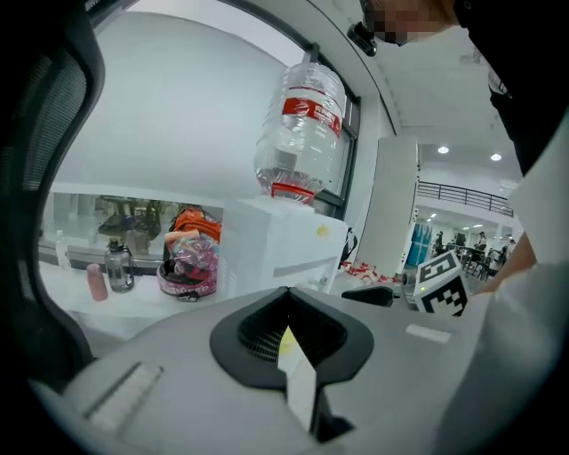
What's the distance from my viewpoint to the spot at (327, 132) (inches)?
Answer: 11 inches.
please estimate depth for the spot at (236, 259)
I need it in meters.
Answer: 0.29 meters.
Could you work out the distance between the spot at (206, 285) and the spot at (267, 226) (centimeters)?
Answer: 48 centimeters.
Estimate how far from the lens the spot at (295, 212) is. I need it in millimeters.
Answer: 228 millimeters.
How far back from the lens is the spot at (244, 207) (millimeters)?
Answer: 272 millimeters.
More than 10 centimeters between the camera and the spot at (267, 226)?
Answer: Yep.
